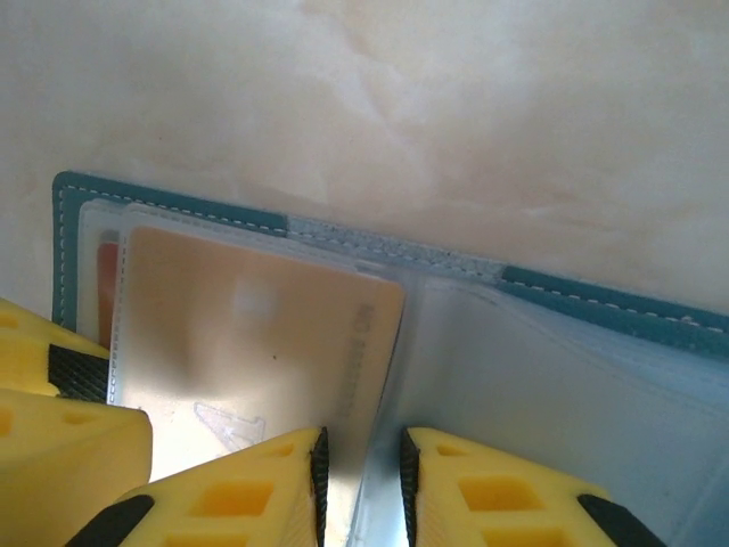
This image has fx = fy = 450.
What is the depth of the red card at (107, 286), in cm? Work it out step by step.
Actual size ~ 2.5 cm
Edges: (107, 243), (107, 348)
Size in pixels = 348 - 243 = 105 px
Distance from the camera = focal length * actual size / size in pixels = 450 * 2.5 / 105 = 10.7 cm
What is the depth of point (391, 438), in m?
0.090
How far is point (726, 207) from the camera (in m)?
0.069
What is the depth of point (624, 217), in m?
0.074
